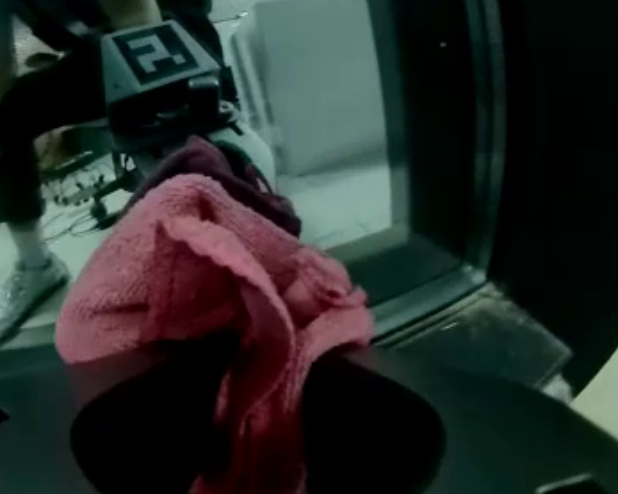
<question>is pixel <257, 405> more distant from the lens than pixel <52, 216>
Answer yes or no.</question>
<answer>no</answer>
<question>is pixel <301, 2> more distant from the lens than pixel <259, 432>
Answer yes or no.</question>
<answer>yes</answer>
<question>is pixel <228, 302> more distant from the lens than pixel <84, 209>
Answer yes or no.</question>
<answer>no</answer>
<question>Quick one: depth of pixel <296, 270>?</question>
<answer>roughly 3.9 inches</answer>
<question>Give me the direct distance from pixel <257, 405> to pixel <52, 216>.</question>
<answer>roughly 59.3 inches</answer>
